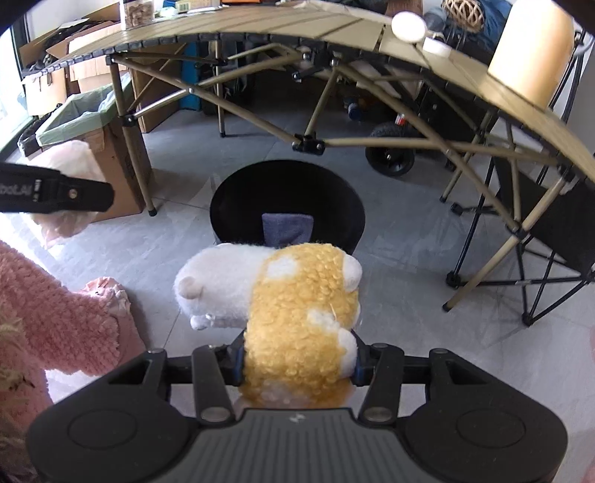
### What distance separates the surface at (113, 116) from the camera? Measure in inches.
17.8 inches

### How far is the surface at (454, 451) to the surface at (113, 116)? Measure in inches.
28.4 inches

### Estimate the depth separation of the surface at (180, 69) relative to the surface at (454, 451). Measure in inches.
32.5 inches

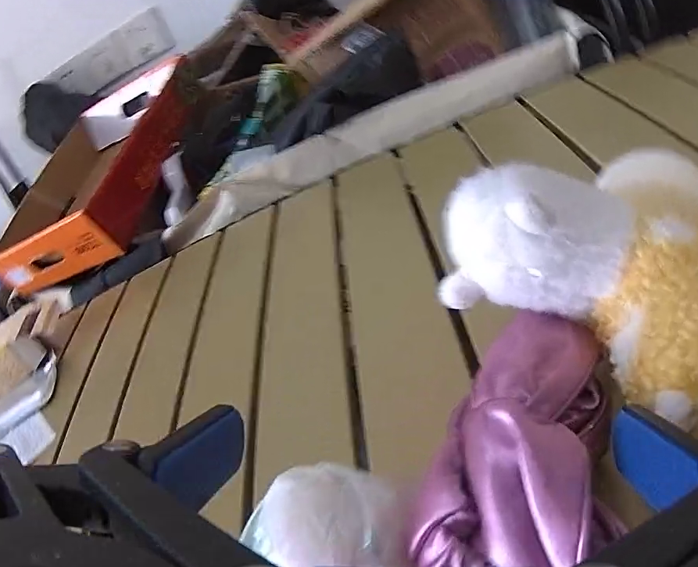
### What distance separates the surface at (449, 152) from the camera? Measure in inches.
18.1 inches

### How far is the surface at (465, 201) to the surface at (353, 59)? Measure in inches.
15.7 inches

